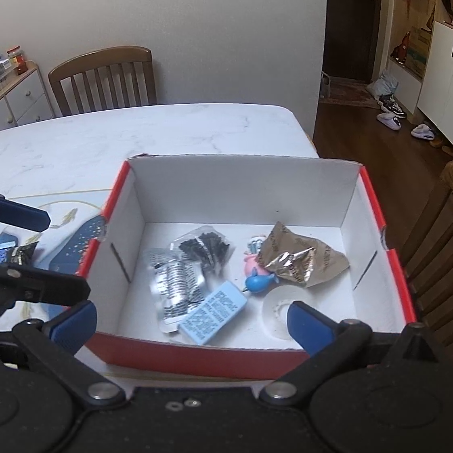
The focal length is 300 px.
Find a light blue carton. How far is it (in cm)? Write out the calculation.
Pixel: (214, 313)
Endpoints: (187, 338), (238, 289)
Apparent size = sqrt((238 - 187)**2 + (338 - 289)**2) = 71 px
Actual size ~ 6.8 cm
Depth = focal length * actual size / apparent size = 300 * 6.8 / 71 = 28.7 cm
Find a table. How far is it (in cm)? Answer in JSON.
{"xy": [166, 131], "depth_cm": 53.9}
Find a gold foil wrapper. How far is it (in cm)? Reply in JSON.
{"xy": [297, 259], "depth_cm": 30.0}
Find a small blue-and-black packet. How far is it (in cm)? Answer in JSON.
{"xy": [10, 251], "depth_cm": 35.5}
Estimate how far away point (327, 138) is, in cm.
175.0
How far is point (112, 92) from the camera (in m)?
1.09
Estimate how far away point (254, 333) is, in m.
0.29
